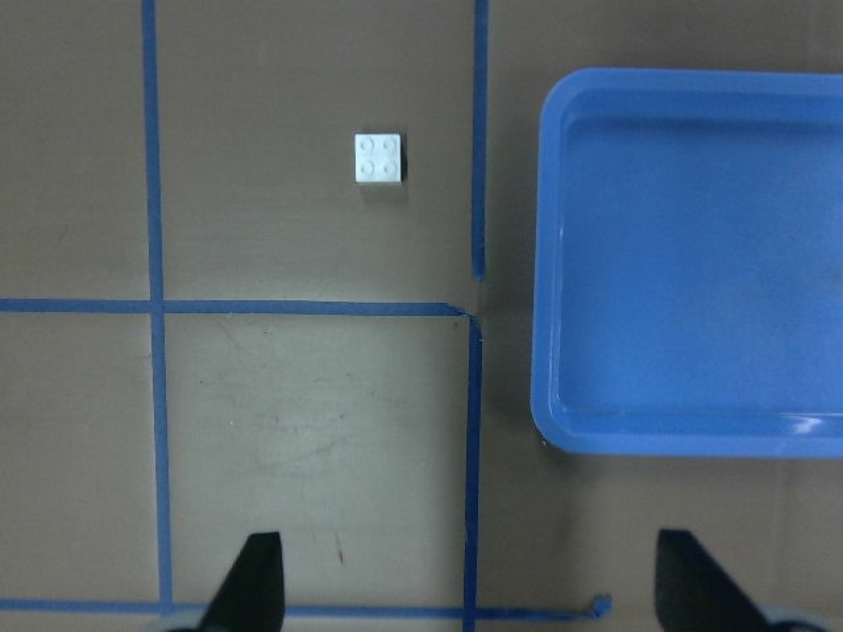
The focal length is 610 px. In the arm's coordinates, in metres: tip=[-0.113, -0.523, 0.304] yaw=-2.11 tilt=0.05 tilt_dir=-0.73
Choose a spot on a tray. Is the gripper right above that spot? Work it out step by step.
Tray: pixel (689, 306)
Spot straight below the gripper: (441, 366)
Error right in the image ≈ 0.187 m
Error up in the image ≈ 0.041 m
Image right, in the arm's axes = (cos(yaw), sin(yaw)) = (cos(-2.11), sin(-2.11)) = (-0.513, -0.858)
Image up, in the arm's axes = (-sin(yaw), cos(yaw)) = (0.858, -0.513)
Move = error right · image right + error up · image up = 0.187 · (-0.513, -0.858) + 0.041 · (0.858, -0.513) = (-0.061, -0.181) m
Goal = tip + move = (-0.113, -0.523) + (-0.061, -0.181) = (-0.174, -0.704) m
Distance to move = √((-0.061)² + (-0.181)²) = 0.191 m
Lined up (within 0.02 m)? 0.191 ≥ 0.02, so no
